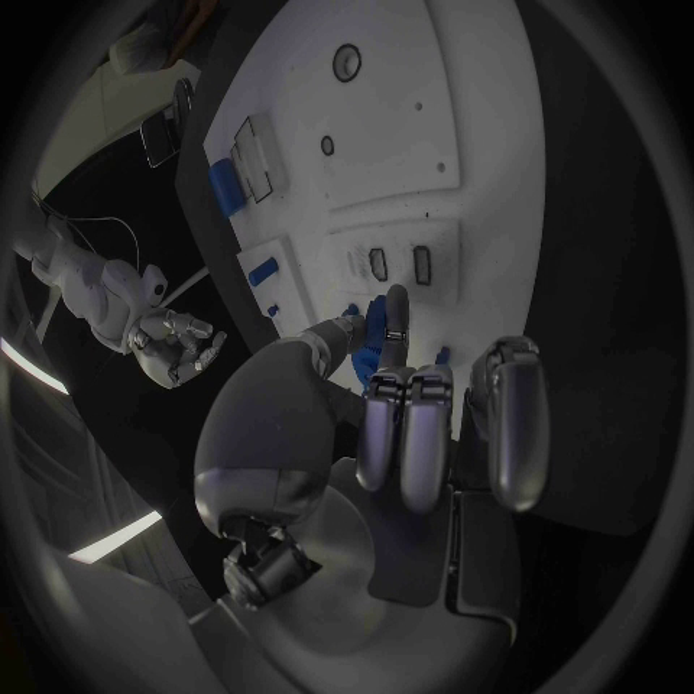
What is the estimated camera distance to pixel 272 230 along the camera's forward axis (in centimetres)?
22.2

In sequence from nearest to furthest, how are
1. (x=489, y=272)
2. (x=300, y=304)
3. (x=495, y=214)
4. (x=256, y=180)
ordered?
(x=495, y=214)
(x=489, y=272)
(x=256, y=180)
(x=300, y=304)

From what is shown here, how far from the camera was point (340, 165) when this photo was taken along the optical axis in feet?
0.401

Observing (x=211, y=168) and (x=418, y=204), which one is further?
(x=211, y=168)

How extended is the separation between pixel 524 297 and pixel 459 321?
54 mm

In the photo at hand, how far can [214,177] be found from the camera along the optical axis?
17.8cm

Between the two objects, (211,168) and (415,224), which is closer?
(415,224)

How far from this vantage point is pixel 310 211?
17.4 centimetres

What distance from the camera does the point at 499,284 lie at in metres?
0.109

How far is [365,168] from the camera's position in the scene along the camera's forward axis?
0.114 m

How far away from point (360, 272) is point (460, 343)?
10.0cm

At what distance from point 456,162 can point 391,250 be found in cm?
6.9

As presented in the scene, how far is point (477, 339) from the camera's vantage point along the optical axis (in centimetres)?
14.0

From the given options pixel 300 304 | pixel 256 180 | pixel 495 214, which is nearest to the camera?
pixel 495 214

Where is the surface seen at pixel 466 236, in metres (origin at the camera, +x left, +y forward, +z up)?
(-0.076, 0.108, 0.058)

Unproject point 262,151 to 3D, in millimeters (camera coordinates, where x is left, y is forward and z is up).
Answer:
(81, 139, 146)

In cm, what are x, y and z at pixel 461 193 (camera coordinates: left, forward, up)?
(-6.9, 9.5, 7.5)

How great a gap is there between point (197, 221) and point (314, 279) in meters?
0.437

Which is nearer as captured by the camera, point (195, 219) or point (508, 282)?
point (508, 282)

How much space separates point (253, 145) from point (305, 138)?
0.061m

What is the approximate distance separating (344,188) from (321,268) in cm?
8.6

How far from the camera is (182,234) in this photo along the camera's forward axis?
34.04 inches

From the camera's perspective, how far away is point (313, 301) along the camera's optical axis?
0.252 meters
